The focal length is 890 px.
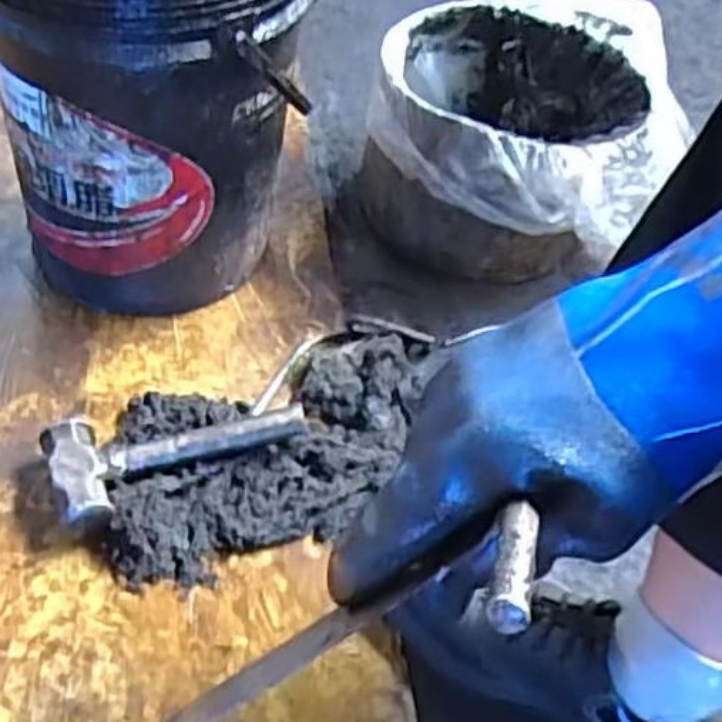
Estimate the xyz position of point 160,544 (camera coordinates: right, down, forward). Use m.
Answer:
(-0.165, 0.149, 0.721)

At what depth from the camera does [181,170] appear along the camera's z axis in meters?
0.762

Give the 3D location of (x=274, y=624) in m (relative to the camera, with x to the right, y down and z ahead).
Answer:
(-0.071, 0.207, 0.716)

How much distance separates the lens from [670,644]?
0.614 m

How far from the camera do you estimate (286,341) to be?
0.912 m

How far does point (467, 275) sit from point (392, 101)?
219 mm

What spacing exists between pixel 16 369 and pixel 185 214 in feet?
0.748

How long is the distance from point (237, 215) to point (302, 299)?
13.1 cm

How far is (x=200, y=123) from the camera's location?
2.399 ft

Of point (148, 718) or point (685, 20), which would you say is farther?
point (685, 20)

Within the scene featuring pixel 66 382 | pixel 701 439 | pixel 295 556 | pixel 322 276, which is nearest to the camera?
pixel 701 439

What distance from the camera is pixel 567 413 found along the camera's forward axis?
315 millimetres

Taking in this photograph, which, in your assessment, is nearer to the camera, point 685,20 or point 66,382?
point 66,382

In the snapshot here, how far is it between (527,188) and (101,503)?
49.6 cm

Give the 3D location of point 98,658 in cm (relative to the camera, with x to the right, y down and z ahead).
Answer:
(-20.1, 22.6, 67.4)

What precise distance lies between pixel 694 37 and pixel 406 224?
0.837 meters

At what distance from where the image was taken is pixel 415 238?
3.340ft

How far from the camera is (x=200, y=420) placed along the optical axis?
77.9 cm

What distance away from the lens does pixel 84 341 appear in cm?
87.0

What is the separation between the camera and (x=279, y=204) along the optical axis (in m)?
1.081

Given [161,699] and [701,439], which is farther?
[161,699]

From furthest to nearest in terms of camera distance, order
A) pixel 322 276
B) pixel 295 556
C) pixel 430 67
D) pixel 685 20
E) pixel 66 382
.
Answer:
1. pixel 685 20
2. pixel 430 67
3. pixel 322 276
4. pixel 66 382
5. pixel 295 556

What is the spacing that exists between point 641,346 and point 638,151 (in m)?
0.666
